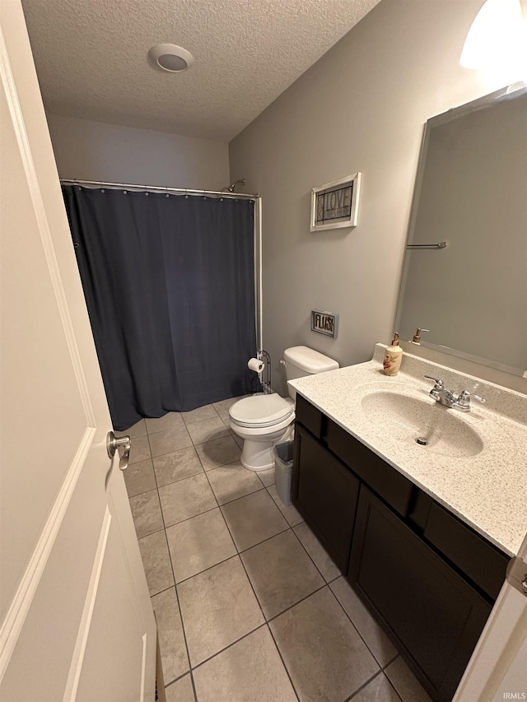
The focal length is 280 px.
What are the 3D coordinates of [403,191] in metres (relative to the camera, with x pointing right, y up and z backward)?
(0.61, 0.70, -1.24)

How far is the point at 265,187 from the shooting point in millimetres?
2168

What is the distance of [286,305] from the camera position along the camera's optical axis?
218 cm

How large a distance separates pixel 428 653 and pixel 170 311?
230 centimetres

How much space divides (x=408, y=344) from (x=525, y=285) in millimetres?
485

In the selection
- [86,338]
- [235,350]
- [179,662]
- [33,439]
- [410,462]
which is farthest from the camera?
[235,350]

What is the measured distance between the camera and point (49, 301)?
48 cm

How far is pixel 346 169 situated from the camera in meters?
1.47

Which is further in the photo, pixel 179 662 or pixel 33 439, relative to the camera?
pixel 179 662

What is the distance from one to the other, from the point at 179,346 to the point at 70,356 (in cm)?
191

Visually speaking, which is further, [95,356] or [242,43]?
[242,43]

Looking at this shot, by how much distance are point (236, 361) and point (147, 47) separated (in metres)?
2.08

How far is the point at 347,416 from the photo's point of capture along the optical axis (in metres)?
1.06

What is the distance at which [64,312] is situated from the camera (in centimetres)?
54

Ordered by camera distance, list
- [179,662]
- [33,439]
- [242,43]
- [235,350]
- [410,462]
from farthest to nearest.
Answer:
1. [235,350]
2. [242,43]
3. [179,662]
4. [410,462]
5. [33,439]

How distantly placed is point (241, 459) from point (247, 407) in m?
0.39

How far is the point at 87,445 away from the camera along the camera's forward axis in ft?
1.91

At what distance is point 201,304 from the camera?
2406 millimetres

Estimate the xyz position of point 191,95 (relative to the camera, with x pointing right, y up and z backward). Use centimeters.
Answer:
(-45, 159, -175)

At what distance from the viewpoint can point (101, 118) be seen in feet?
6.61

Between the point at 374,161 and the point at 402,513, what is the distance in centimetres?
148

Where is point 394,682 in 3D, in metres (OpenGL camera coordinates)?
(0.45, -1.14, -0.97)
